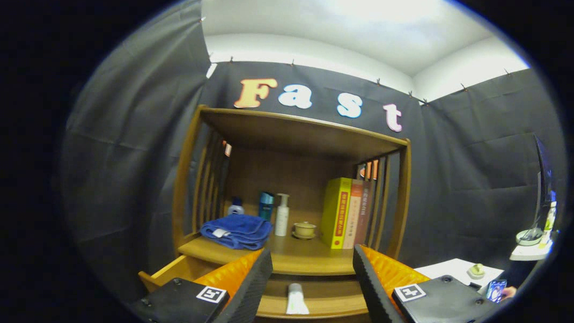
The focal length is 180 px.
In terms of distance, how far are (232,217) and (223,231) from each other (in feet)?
0.293

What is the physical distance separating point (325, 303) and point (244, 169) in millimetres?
652

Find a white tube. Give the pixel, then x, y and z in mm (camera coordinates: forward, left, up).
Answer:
[296,299], at (299, -6, -380)

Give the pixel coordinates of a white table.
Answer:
(456, 270)

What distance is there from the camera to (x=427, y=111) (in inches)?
56.22

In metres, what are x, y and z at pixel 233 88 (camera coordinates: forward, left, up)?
(1.305, 0.466, 0.703)

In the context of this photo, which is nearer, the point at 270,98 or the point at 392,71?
the point at 270,98

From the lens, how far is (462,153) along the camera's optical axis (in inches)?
37.23

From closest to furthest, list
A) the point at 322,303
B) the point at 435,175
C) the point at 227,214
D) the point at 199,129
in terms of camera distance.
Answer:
the point at 322,303 < the point at 199,129 < the point at 227,214 < the point at 435,175

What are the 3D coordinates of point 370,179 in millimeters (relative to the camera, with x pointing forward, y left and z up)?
(592, -305, -71)

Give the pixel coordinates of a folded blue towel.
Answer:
[236,231]

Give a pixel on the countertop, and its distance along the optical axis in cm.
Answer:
(292, 257), 42.1 cm

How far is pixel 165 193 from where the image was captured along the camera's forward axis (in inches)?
37.44

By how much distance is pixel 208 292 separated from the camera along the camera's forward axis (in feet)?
0.175

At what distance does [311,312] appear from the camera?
0.833 feet

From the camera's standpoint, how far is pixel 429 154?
50.11 inches

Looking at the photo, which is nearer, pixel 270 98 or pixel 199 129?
pixel 199 129

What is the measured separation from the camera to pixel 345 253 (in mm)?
465

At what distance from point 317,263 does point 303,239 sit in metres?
0.238

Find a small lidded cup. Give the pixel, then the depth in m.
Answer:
(304, 229), 0.614 m

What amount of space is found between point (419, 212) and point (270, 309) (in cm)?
142.4

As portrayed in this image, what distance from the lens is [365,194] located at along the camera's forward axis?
561mm
